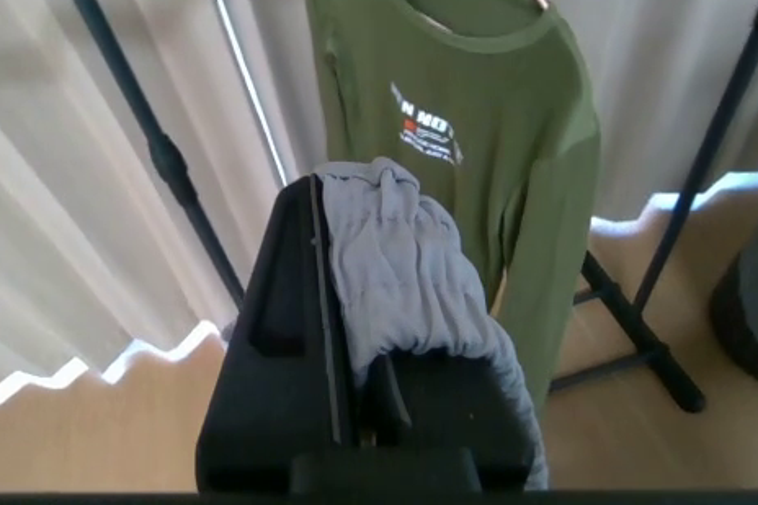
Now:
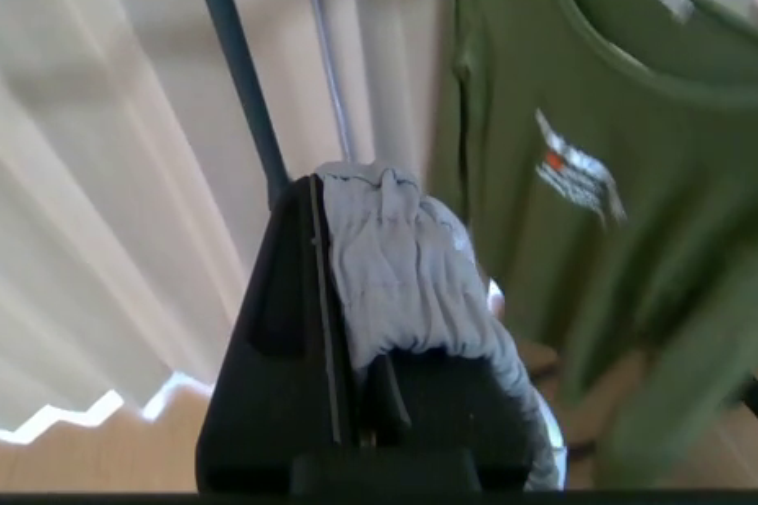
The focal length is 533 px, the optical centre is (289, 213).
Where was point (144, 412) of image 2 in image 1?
[105, 376]
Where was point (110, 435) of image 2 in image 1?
[74, 397]
